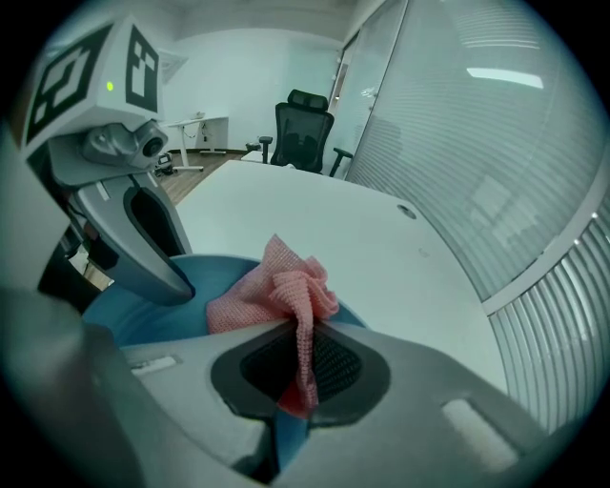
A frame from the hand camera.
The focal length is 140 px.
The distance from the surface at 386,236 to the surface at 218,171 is 373 mm.
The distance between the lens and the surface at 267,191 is 253 mm.
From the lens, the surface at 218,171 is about 274 mm away.
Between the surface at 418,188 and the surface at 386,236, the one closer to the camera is the surface at 386,236.
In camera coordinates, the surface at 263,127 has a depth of 2147 mm.
